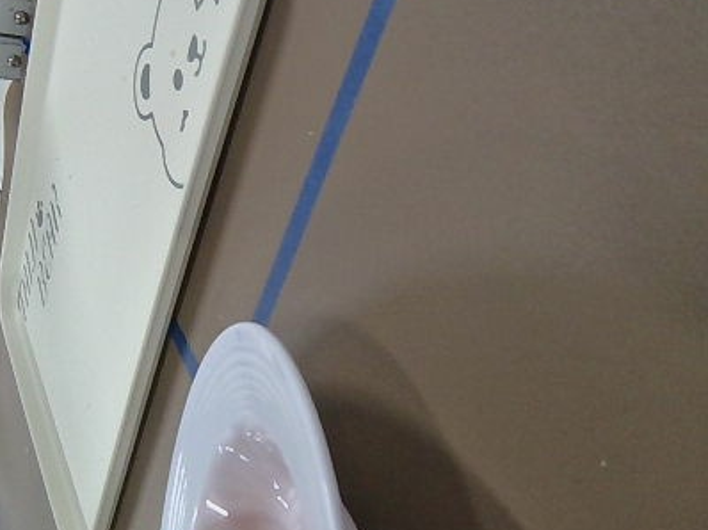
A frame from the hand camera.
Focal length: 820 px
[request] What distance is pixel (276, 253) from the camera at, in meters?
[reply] 0.294 meters.
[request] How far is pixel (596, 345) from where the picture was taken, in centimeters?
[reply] 18.3 centimeters.
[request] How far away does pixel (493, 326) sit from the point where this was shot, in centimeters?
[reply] 20.7 centimeters.
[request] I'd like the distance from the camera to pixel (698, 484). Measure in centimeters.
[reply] 16.3 centimeters.
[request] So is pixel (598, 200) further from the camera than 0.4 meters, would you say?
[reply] No.
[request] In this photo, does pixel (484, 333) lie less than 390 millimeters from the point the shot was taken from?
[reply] Yes.
